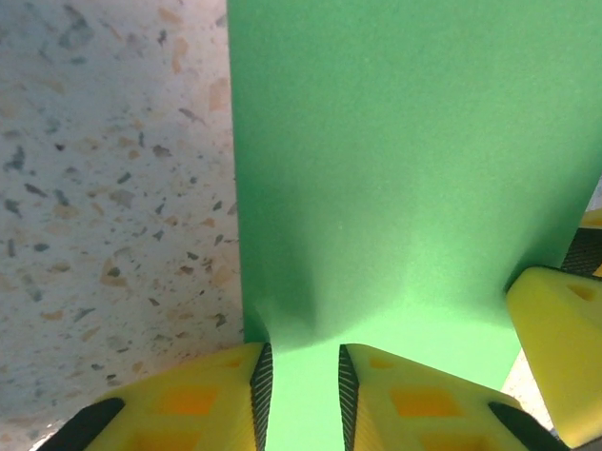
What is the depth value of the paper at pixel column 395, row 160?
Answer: 7.9 cm.
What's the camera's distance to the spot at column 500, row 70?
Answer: 7.7 cm.
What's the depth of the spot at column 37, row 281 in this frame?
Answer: 6.0 cm.
